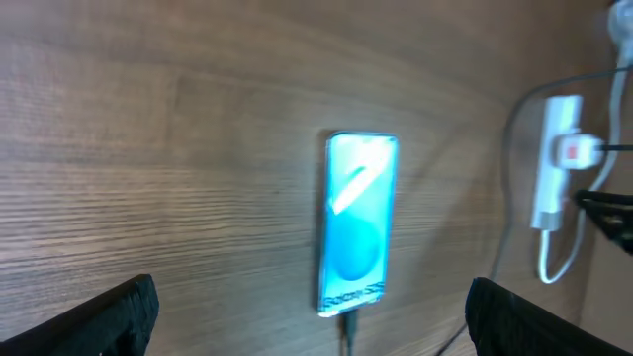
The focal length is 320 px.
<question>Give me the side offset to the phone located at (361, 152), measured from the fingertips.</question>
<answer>1.4 in to the right, roughly.</answer>
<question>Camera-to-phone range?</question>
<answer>9.7 in.</answer>
